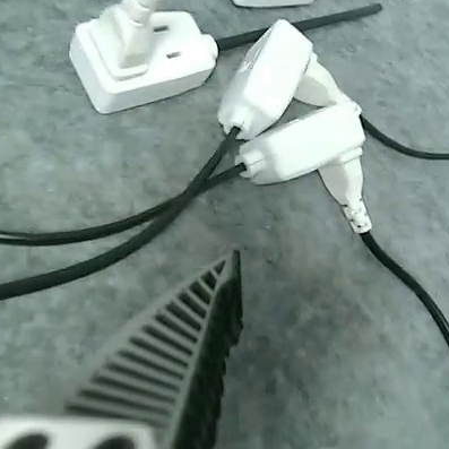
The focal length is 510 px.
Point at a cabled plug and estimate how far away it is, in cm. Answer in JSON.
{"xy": [136, 55], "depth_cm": 17.7}
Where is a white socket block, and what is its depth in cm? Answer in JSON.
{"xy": [181, 59], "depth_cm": 20.0}
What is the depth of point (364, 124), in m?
0.257
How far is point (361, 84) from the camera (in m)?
0.278
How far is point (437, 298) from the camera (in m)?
0.251
